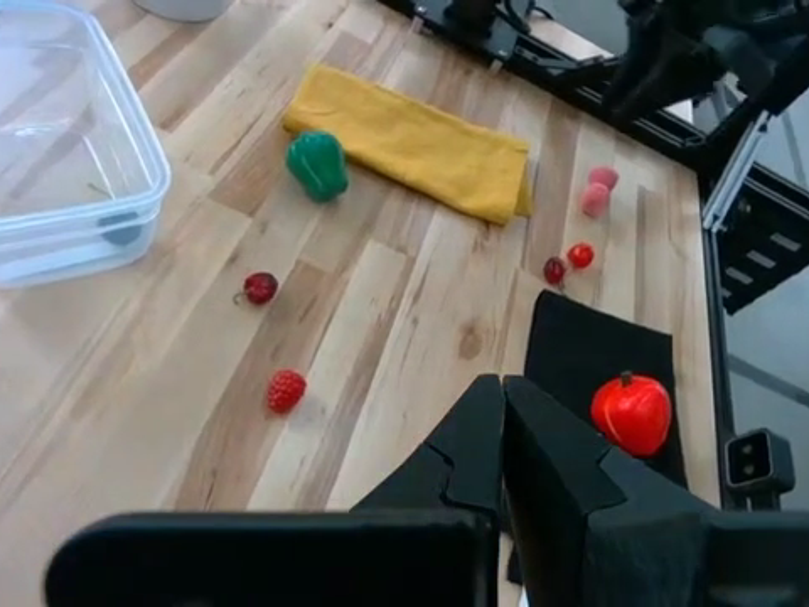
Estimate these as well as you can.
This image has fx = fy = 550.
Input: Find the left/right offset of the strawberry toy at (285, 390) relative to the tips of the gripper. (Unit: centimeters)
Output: 12.3 centimeters to the left.
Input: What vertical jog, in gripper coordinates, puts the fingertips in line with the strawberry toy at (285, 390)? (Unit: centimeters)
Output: 11.4 centimeters down.
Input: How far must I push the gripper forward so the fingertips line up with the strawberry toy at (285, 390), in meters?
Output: 0.216 meters.
